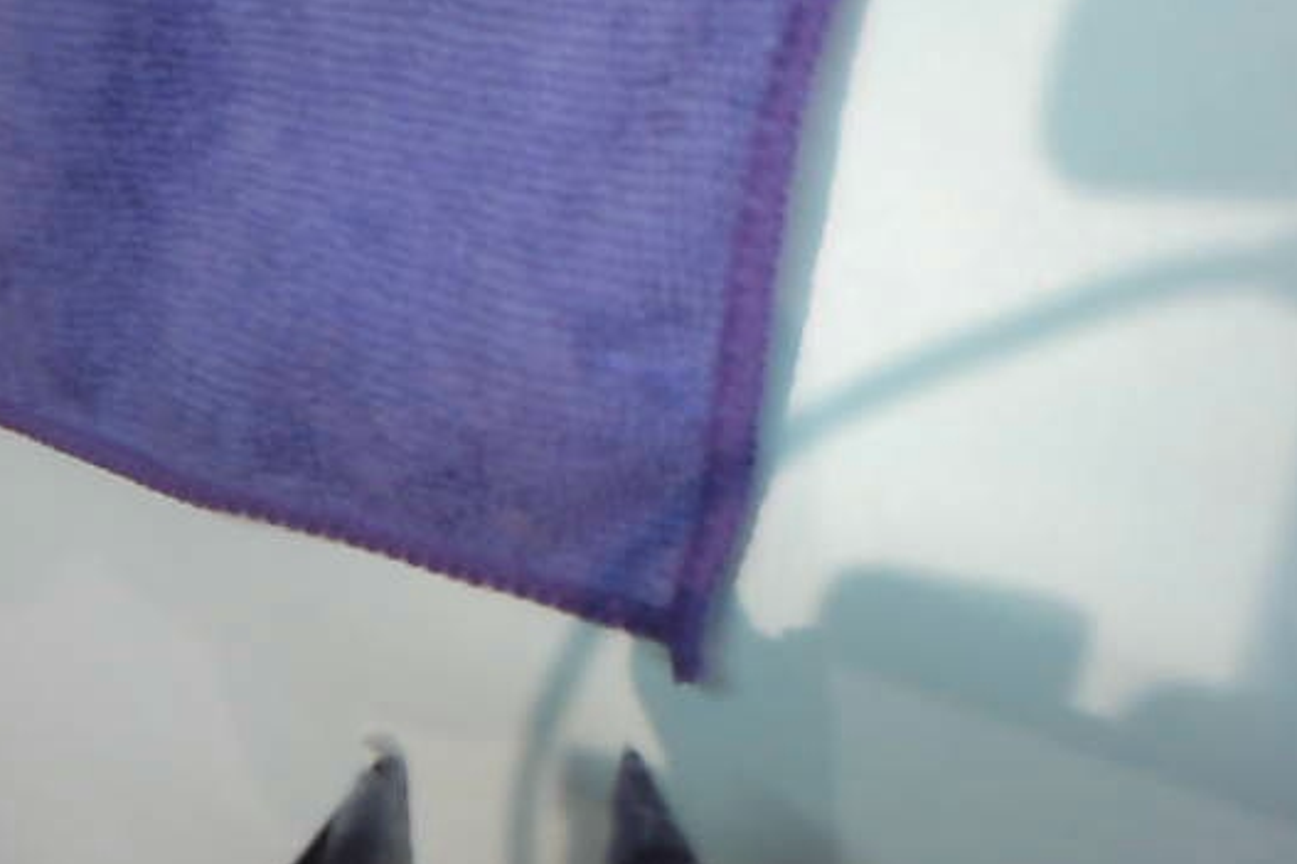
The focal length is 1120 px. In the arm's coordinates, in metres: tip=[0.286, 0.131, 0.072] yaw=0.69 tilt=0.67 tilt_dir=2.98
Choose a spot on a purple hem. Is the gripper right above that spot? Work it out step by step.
Purple hem: pixel (761, 222)
Where the gripper would land: (700, 629)
Offset right in the image ≈ 0.007 m
Offset up in the image ≈ 0.046 m
Image right, in the arm's axes = (cos(yaw), sin(yaw)) = (cos(0.69), sin(0.69)) = (0.771, 0.637)
Image up, in the arm's axes = (-sin(yaw), cos(yaw)) = (-0.637, 0.771)
Move = offset right × image right + offset up × image up = 0.007 × (0.771, 0.637) + 0.046 × (-0.637, 0.771) = (-0.024, 0.040) m
Goal = tip + move = (0.286, 0.131) + (-0.024, 0.040) = (0.262, 0.171) m
Distance to move = √((-0.024)² + 0.040²) = 0.047 m
Lined up (within 0.02 m)? 0.047 ≥ 0.02, so no
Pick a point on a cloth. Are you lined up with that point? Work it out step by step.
Cloth: pixel (313, 104)
Where the gripper would land: (700, 629)
Offset right in the image ≈ -0.058 m
Offset up in the image ≈ 0.062 m
Image right, in the arm's axes = (cos(yaw), sin(yaw)) = (cos(0.69), sin(0.69)) = (0.771, 0.637)
Image up, in the arm's axes = (-sin(yaw), cos(yaw)) = (-0.637, 0.771)
Move = offset right × image right + offset up × image up = -0.058 × (0.771, 0.637) + 0.062 × (-0.637, 0.771) = (-0.084, 0.011) m
Goal = tip + move = (0.286, 0.131) + (-0.084, 0.011) = (0.202, 0.142) m
Distance to move = √((-0.084)² + 0.011²) = 0.085 m
Lined up (within 0.02 m)? 0.085 ≥ 0.02, so no
